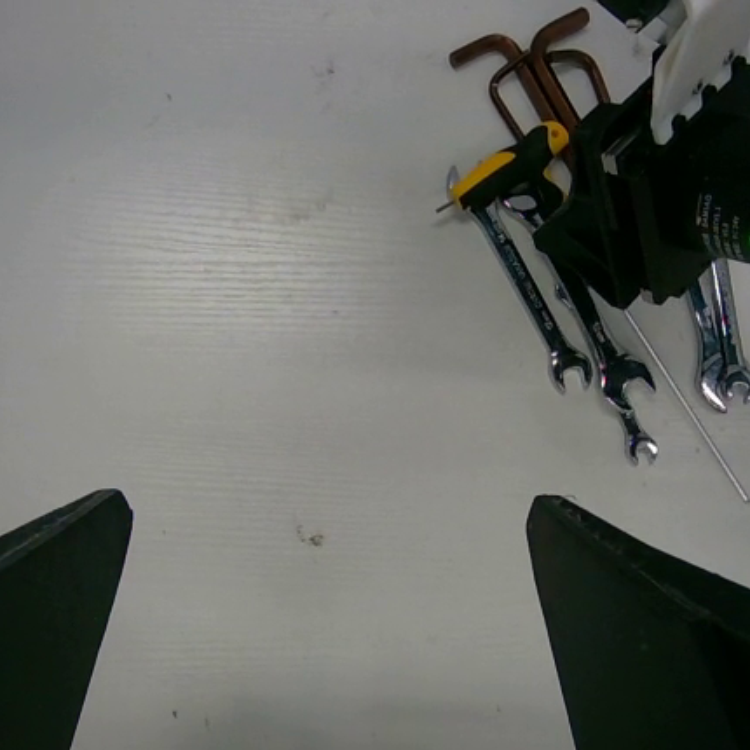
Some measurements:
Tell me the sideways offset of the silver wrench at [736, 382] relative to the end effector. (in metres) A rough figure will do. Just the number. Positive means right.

0.23

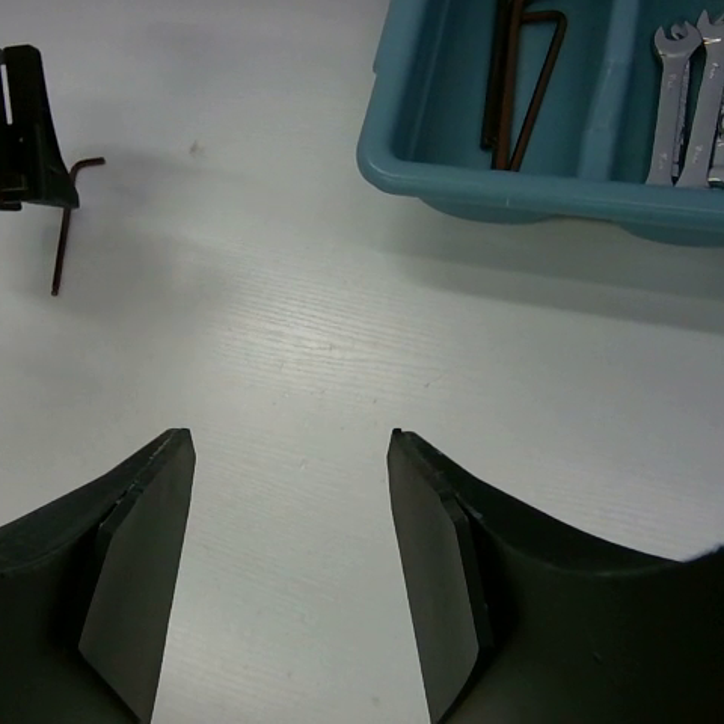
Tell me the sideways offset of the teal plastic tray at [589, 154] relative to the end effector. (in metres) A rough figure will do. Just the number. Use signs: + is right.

0.18

